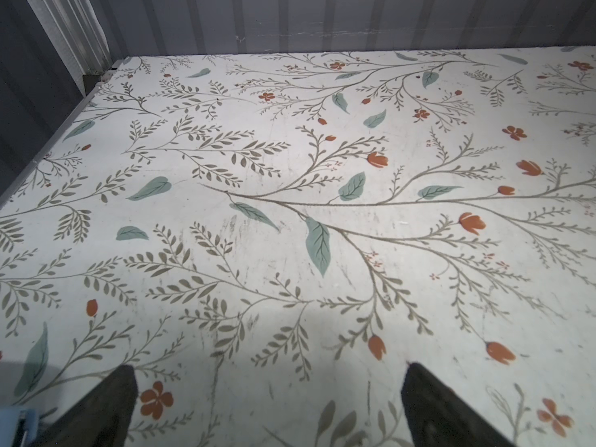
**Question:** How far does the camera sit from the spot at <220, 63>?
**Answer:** Approximately 31.2 centimeters.

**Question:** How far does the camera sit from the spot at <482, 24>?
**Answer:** Approximately 35.8 centimeters.

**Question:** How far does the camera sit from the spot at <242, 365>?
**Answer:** Approximately 13.1 centimeters.

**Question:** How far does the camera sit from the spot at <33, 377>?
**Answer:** Approximately 12.1 centimeters.

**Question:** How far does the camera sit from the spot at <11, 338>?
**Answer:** Approximately 13.0 centimeters.

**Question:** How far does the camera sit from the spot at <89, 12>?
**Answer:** Approximately 32.5 centimeters.

